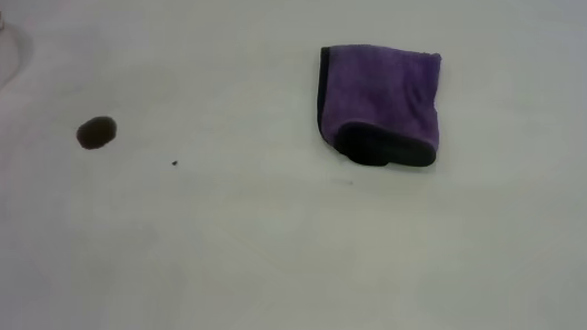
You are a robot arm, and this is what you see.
Teleop here, how wide is the stain at (95, 133) so I can set the jaws? Report lengths in cm. No need to be exact. Return JSON.
Answer: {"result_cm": 3}
Depth of the stain at (95, 133) from the viewer? Report lengths in cm. No need to be exact. Return JSON.
Answer: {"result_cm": 60}
